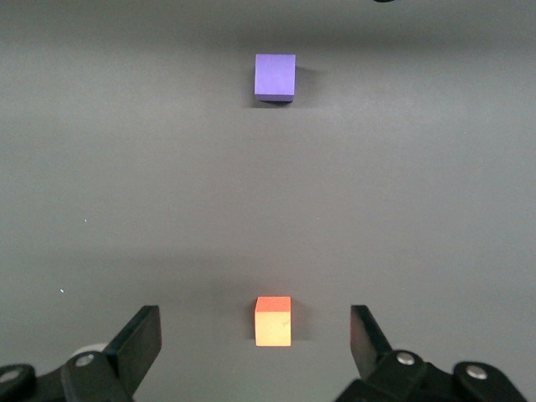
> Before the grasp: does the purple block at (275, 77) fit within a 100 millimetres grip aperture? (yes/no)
yes
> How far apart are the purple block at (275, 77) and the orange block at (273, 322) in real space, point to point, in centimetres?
40.1 centimetres
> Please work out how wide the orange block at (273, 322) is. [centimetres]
6.3 centimetres
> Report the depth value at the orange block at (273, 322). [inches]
21.7 inches
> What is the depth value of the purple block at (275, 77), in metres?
0.500 metres
